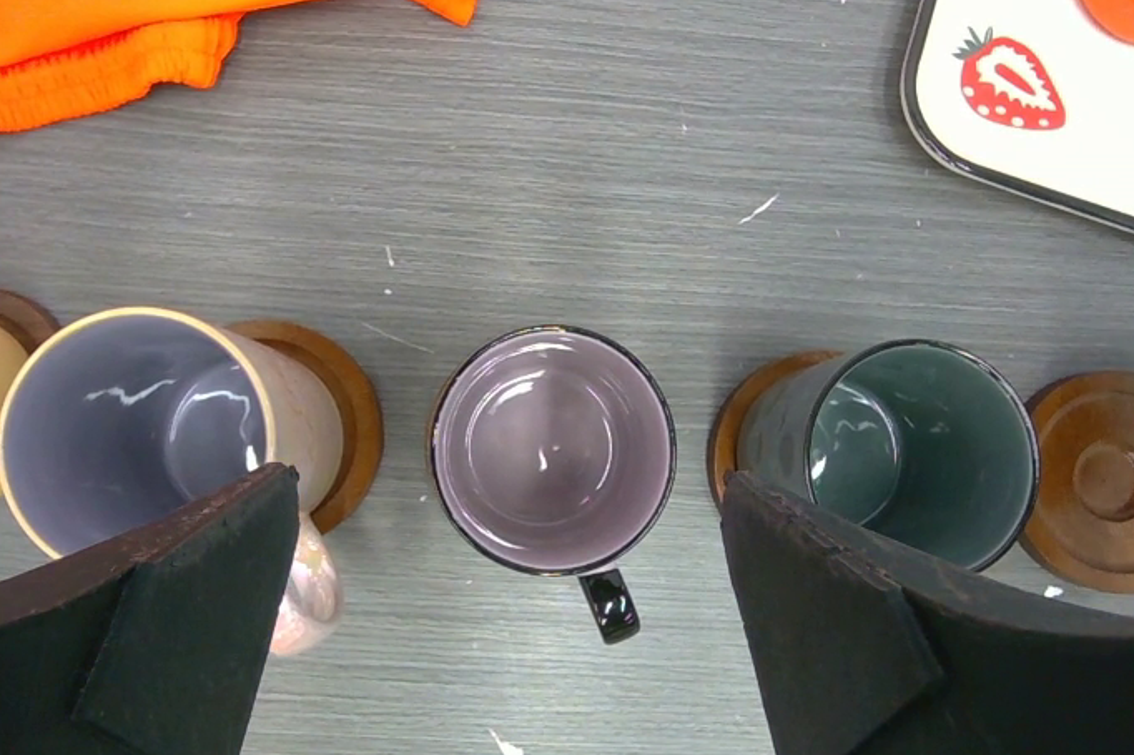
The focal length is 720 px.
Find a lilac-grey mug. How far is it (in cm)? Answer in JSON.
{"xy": [552, 449], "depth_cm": 34.1}
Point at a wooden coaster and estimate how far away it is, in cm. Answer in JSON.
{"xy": [1119, 536], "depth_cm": 35.0}
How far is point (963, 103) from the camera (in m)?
0.36
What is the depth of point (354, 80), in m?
0.36
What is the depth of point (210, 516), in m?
0.11
